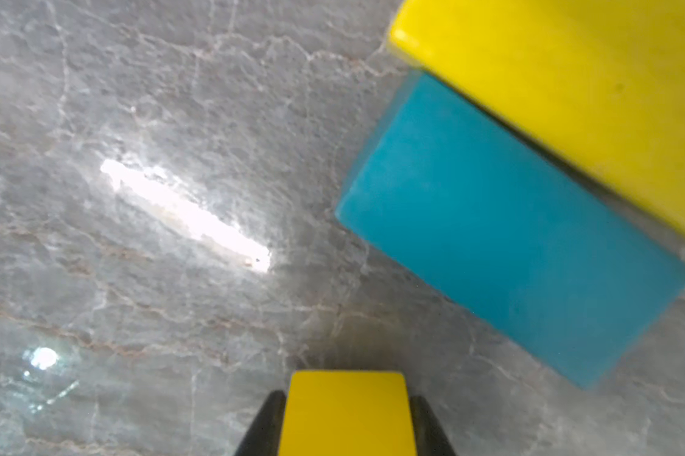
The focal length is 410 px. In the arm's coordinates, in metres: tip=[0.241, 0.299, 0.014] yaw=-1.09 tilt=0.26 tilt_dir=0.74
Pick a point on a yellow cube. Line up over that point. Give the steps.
Yellow cube: at (347, 438)
Going straight down, the gripper lands at: (343, 420)
Error right in the image ≈ 0.002 m
Error up in the image ≈ 0.009 m, ignoring height (the point only appears below the landing spot because of the viewpoint)
Image right, in the arm's axes = (cos(yaw), sin(yaw)) = (cos(-1.09), sin(-1.09)) = (0.462, -0.887)
Image up, in the arm's axes = (-sin(yaw), cos(yaw)) = (0.887, 0.462)
Move = error right · image right + error up · image up = 0.002 · (0.462, -0.887) + 0.009 · (0.887, 0.462) = (0.009, 0.002) m
New position = tip + move = (0.241, 0.299) + (0.009, 0.002) = (0.250, 0.301) m
Distance to move = √(0.009² + 0.002²) = 0.009 m
Already lined up (within 0.02 m)? 0.009 < 0.02, so yes
